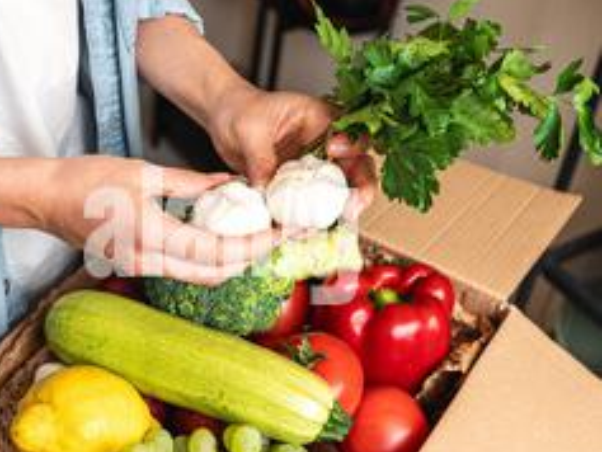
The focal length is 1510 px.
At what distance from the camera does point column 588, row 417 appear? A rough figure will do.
Roughly 98 centimetres.
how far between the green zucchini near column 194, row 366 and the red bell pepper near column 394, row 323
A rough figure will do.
Roughly 15 centimetres.
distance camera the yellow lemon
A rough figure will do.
Roughly 89 centimetres.
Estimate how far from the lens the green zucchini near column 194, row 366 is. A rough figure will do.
Roughly 95 centimetres.
